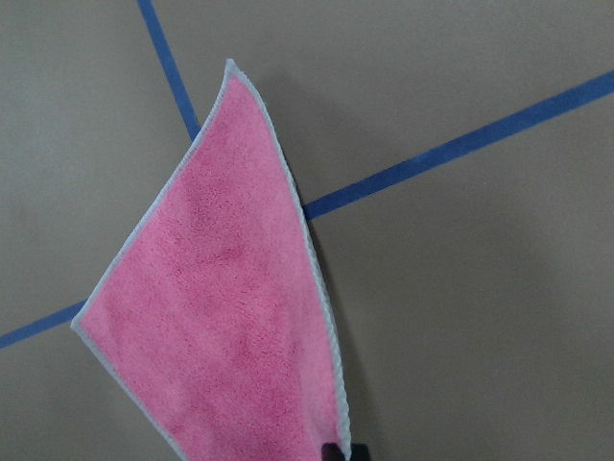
The point at (399, 96) is at a depth of 25.1 centimeters.
The distance between the lens and the point at (434, 276) is 25.3 centimeters.
Of the point at (521, 401) and the point at (248, 63), nearest the camera position is the point at (521, 401).
